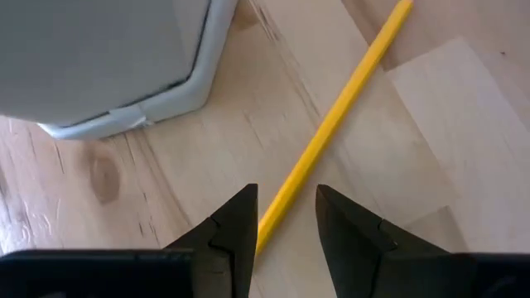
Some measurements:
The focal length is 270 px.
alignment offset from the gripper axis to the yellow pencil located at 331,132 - right: 2.2 centimetres and up: 1.9 centimetres
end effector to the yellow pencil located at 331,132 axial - 3.1 centimetres
